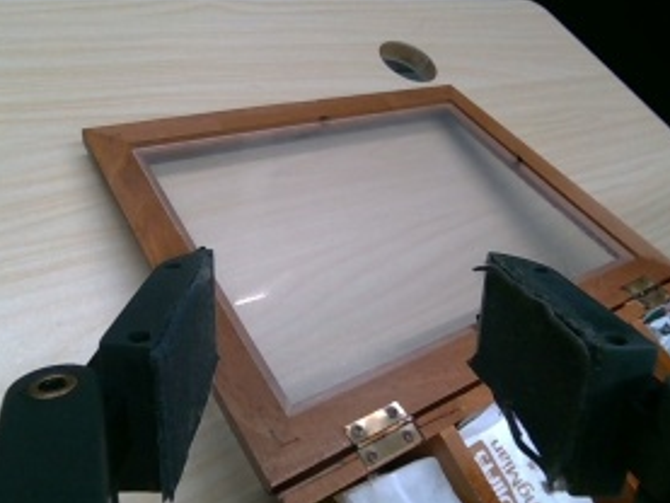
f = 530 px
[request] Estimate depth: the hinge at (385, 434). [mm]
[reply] around 177 millimetres
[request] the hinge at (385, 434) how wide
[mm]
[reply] around 16 millimetres
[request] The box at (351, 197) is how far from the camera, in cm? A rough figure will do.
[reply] around 31 centimetres
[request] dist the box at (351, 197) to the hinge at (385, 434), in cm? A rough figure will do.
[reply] around 16 centimetres
